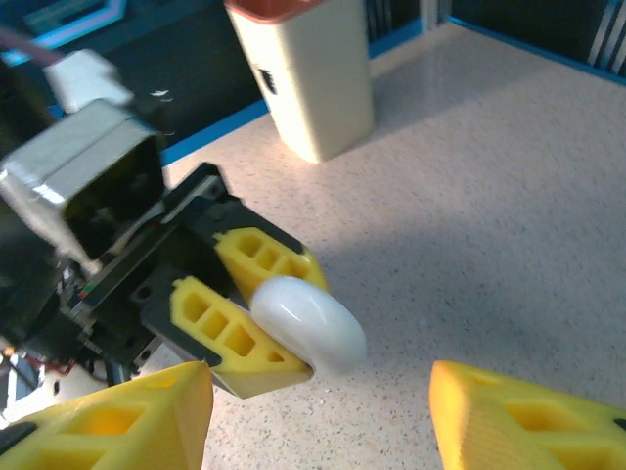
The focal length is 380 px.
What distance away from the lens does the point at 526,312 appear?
349mm

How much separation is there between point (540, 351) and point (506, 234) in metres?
0.13

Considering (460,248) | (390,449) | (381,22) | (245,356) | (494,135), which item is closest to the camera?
(245,356)

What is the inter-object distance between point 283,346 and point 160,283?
57 millimetres

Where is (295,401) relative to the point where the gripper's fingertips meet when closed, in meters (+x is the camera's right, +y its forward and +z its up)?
(-0.018, 0.254, -0.113)

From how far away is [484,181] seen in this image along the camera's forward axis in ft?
1.49

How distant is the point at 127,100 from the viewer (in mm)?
137

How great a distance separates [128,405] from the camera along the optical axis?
70 millimetres

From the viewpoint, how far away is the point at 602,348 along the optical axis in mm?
316

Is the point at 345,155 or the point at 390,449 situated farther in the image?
the point at 345,155

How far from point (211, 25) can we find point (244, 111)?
14.6 centimetres

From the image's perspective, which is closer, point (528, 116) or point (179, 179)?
point (528, 116)

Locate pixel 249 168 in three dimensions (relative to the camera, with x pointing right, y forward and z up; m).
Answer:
(-0.097, 0.575, 0.105)

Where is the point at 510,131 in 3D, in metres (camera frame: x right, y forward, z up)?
(0.256, 0.498, 0.140)

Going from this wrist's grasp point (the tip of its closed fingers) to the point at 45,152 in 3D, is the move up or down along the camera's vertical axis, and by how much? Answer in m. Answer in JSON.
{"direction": "up", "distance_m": 0.060}

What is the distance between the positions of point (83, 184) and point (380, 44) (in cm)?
74.6

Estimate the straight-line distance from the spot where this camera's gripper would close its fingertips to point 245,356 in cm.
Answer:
6.1

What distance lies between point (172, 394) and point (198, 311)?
3.41 inches

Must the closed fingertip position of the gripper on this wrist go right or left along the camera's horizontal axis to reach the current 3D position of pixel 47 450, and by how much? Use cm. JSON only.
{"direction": "left", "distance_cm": 4.2}

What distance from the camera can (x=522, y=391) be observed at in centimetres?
7.2

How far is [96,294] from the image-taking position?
15.5 centimetres

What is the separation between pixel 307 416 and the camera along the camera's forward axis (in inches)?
13.27

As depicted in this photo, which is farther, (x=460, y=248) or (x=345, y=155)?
(x=345, y=155)

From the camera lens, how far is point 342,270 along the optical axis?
1.393 feet

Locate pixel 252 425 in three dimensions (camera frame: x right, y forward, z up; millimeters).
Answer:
(-55, 343, -168)

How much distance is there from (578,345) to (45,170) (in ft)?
1.26

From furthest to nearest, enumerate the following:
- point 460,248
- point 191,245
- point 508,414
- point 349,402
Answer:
point 460,248 → point 349,402 → point 191,245 → point 508,414
